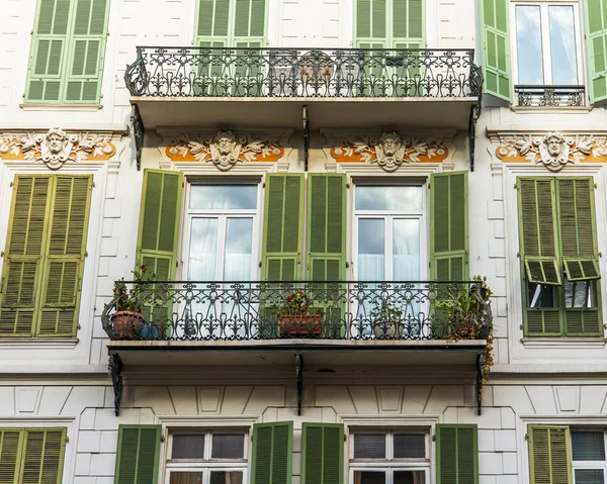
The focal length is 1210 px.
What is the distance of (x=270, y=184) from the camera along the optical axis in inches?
667

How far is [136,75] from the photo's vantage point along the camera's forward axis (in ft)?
57.7

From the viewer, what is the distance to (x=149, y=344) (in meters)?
15.3

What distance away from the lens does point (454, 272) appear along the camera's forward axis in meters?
16.2

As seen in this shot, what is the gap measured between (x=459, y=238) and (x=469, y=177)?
106 centimetres

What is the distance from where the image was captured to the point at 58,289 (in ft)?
53.7

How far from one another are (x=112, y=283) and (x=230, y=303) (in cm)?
164

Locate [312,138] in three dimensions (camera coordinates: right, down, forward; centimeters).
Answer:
(12, -148, 1736)

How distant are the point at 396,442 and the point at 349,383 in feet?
3.13

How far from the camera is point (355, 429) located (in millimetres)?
15578

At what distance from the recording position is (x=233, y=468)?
1551 centimetres

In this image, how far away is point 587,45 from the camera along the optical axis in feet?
58.4

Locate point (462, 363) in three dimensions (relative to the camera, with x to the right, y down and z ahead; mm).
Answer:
(2044, 1557, 15578)

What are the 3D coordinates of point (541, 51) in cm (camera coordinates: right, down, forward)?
(354, -284, 1803)

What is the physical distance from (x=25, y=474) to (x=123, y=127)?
5.08 metres

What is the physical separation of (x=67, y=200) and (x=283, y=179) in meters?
3.03

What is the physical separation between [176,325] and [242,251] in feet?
5.50

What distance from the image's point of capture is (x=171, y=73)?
1742 cm
